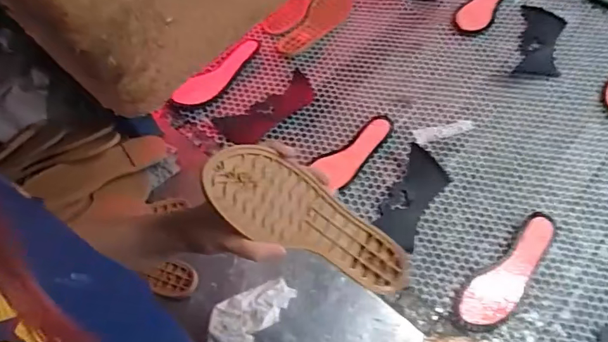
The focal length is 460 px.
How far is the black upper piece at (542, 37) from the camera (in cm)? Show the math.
Edge pixels: (541, 7), (533, 75)
Actual span: about 14.7 cm
Span in pixels = sqrt((541 - 533)^2 + (75 - 7)^2) = 68 px
Depth = focal length * actual span / span in pixels = 460 * 14.7 / 68 = 99.4 cm
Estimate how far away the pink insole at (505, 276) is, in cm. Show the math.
Edge pixels: (554, 224), (463, 322)
Actual span: about 21.5 cm
Span in pixels = sqrt((554 - 463)^2 + (322 - 224)^2) = 134 px
Depth = focal length * actual span / span in pixels = 460 * 21.5 / 134 = 73.8 cm
